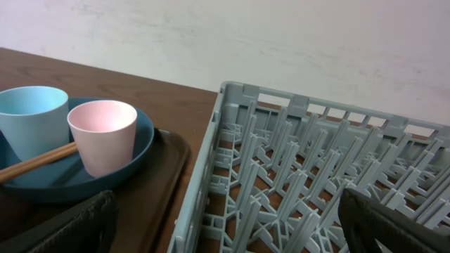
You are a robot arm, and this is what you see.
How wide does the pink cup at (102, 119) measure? approx. 6.8 cm
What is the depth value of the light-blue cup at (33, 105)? approx. 29.5 cm
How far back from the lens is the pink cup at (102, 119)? approx. 30.3 cm
